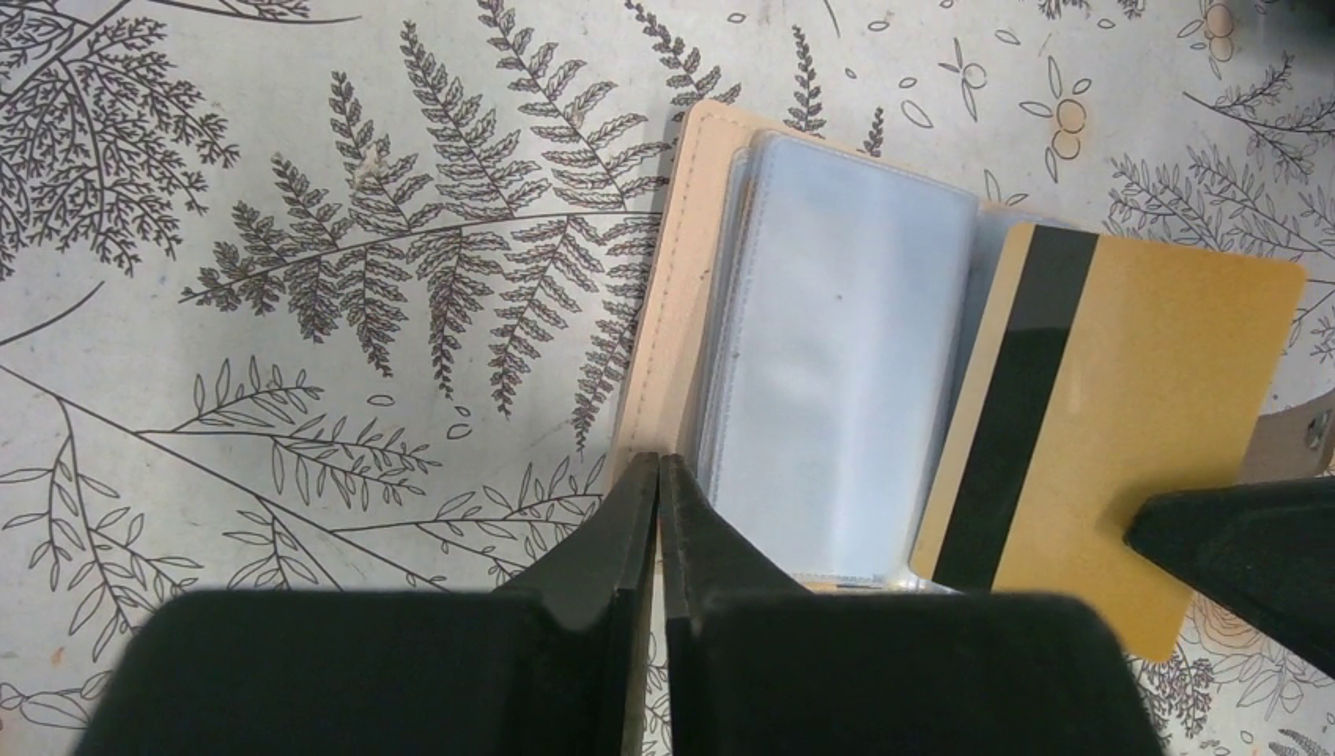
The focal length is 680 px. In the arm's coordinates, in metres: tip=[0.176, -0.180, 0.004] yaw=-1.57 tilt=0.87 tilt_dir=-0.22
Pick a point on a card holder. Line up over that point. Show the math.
Card holder: at (827, 394)
Where the gripper would land: (655, 467)
Gap right in the picture ≈ 0.035 m
Gap up in the picture ≈ 0.017 m
Picture right, in the arm's axes = (cos(yaw), sin(yaw)) = (cos(-1.57), sin(-1.57)) = (0.001, -1.000)
Picture up, in the arm's axes = (-sin(yaw), cos(yaw)) = (1.000, 0.001)
Move = gap right · picture right + gap up · picture up = 0.035 · (0.001, -1.000) + 0.017 · (1.000, 0.001) = (0.017, -0.035) m
New position = tip + move = (0.176, -0.180) + (0.017, -0.035) = (0.193, -0.215) m
Length of the move = √(0.017² + (-0.035)²) = 0.039 m
Lined up before moving (within 0.02 m)? 0.039 ≥ 0.02, so no
